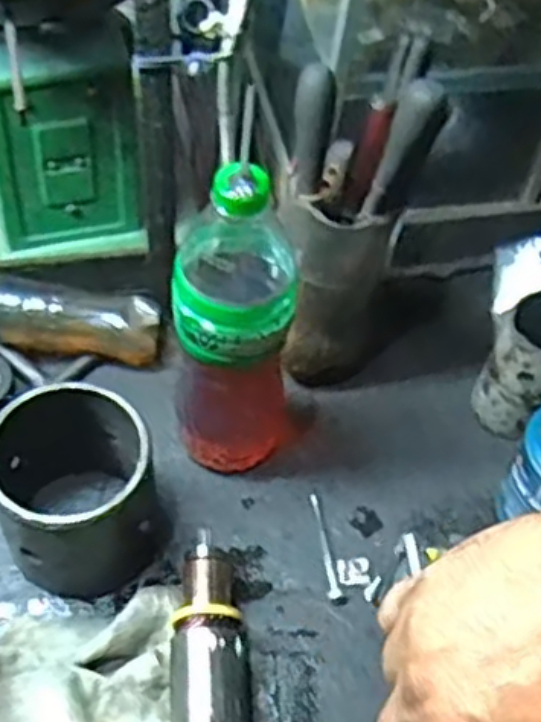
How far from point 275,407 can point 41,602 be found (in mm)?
223

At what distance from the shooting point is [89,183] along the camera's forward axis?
0.874m

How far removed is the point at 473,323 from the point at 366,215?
0.807 ft

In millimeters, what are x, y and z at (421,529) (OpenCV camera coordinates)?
(114, 128, 709)

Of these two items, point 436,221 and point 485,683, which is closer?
point 485,683

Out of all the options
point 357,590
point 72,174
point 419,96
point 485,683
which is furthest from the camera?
point 72,174

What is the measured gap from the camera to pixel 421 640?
37.6cm

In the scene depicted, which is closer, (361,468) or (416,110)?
(416,110)

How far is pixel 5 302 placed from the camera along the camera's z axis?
73.9cm

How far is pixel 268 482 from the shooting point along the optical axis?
28.44 inches

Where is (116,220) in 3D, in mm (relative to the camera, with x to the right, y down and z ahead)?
(-150, -137, 909)

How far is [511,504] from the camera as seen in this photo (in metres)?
0.695

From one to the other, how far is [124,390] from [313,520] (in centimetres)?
19.1

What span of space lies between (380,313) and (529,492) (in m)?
0.210

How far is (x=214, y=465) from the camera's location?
715mm

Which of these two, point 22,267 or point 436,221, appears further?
point 436,221

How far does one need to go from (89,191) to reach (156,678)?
47.5cm

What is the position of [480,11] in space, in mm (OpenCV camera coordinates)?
(185, -308, 855)

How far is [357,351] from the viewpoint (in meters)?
0.756

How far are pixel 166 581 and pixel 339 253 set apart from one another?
0.864ft

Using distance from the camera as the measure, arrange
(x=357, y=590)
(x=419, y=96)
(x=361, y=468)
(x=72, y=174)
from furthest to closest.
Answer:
(x=72, y=174)
(x=361, y=468)
(x=357, y=590)
(x=419, y=96)

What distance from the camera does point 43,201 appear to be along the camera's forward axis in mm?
875

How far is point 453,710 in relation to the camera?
0.357m
